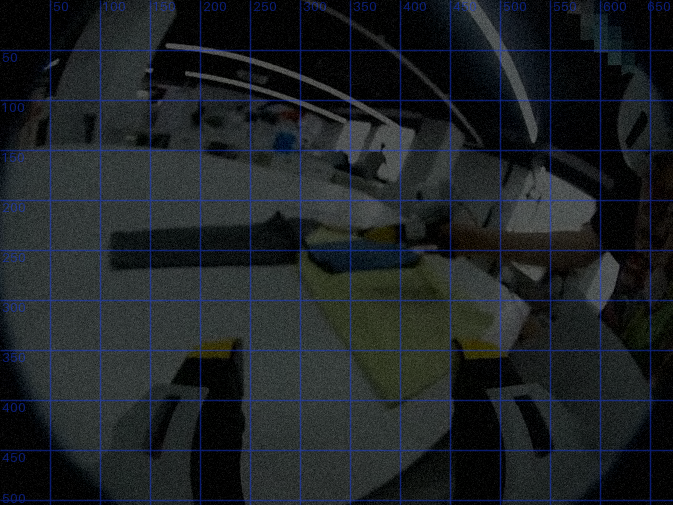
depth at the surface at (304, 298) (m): 0.3
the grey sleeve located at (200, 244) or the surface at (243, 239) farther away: surface at (243, 239)
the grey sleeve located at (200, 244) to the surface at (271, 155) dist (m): 2.3
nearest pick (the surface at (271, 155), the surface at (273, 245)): surface at (273, 245)
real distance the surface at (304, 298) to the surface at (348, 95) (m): 5.8
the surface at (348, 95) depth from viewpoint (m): 4.6
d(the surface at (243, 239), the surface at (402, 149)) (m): 5.5
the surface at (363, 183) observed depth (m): 3.0
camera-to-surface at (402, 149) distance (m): 5.0
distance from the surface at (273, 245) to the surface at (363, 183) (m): 2.8
